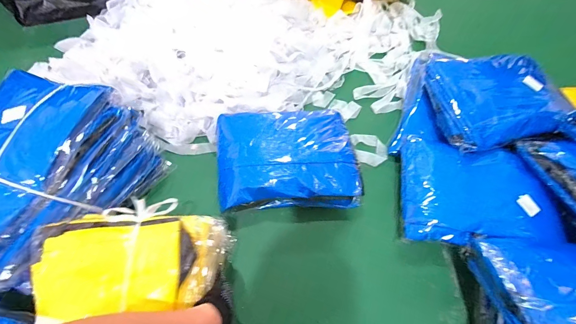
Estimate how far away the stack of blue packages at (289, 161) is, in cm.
66.5
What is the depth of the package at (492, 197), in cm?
59.8
